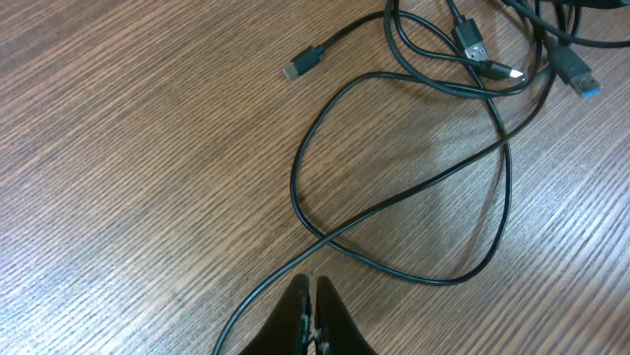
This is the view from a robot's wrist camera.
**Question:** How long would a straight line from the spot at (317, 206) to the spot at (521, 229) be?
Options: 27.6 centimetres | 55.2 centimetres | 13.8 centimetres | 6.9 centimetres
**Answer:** 13.8 centimetres

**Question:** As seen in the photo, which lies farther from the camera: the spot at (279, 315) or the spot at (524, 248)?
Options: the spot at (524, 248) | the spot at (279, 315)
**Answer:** the spot at (524, 248)

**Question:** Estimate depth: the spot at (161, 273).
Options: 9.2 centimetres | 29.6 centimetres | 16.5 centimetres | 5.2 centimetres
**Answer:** 16.5 centimetres

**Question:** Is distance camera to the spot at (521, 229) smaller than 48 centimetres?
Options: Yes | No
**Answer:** Yes

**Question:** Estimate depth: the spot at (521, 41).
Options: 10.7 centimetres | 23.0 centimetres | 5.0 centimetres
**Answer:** 23.0 centimetres

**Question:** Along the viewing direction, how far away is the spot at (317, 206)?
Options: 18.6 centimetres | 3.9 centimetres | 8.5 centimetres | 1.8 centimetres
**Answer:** 18.6 centimetres

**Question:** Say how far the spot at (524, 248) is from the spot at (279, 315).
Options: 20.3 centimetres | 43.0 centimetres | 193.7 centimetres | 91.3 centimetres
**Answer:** 20.3 centimetres

